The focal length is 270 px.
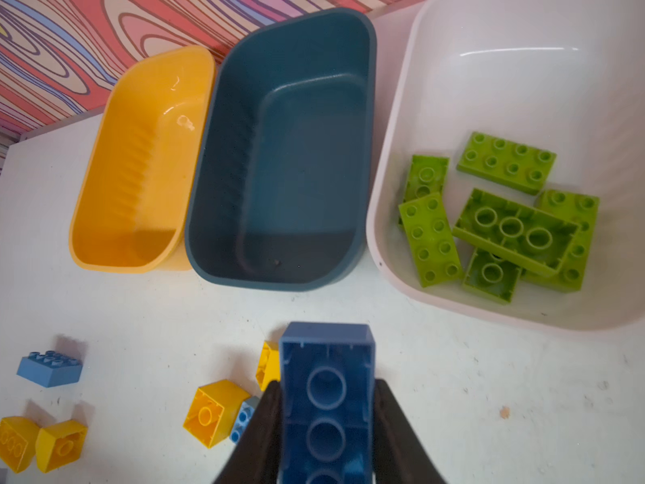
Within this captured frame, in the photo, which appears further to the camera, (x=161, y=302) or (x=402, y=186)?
(x=161, y=302)

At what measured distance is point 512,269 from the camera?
19.4cm

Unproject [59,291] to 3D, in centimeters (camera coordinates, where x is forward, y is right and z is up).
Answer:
(38.5, -37.6, -6.6)

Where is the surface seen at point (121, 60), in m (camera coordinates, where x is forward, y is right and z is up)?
(0.412, -0.308, 0.261)

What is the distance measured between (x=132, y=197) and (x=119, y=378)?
0.687 ft

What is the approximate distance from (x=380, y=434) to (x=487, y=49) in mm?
313

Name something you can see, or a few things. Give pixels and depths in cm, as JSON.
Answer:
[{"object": "blue brick", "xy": [327, 356], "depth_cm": 8.5}, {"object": "counter", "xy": [494, 377], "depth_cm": 20.2}]

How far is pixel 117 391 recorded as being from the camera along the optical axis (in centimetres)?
31.0

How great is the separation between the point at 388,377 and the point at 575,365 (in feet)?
0.42

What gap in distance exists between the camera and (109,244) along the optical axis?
326mm

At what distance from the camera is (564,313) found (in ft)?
0.62

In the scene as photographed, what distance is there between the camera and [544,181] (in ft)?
0.69

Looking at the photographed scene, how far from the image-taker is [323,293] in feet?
0.85

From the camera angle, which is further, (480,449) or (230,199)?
(230,199)

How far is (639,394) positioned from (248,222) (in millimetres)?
333

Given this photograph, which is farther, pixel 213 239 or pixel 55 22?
pixel 55 22

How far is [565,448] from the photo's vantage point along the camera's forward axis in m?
0.18

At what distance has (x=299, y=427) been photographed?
8.5 cm
